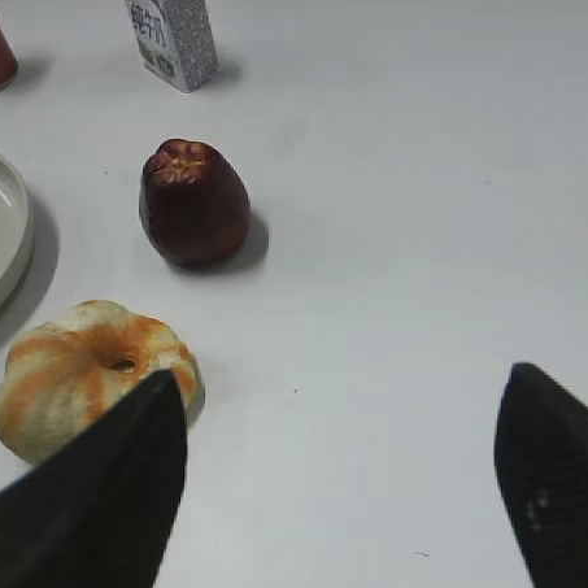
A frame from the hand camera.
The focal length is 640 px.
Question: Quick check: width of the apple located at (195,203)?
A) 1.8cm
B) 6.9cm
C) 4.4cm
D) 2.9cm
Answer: B) 6.9cm

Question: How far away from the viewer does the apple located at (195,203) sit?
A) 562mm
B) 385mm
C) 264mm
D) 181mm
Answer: B) 385mm

